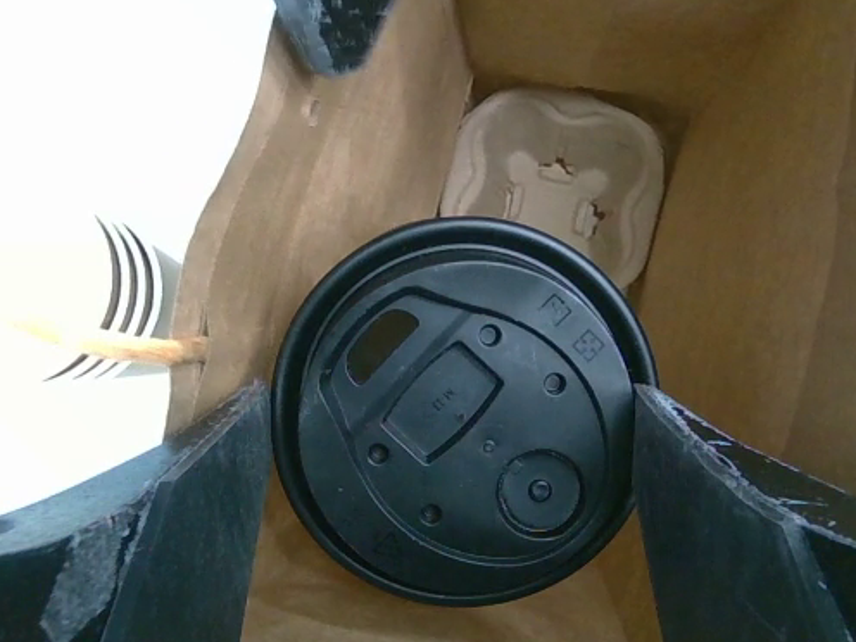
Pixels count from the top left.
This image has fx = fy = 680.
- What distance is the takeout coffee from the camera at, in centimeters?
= 14.3
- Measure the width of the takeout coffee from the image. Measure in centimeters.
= 7.7
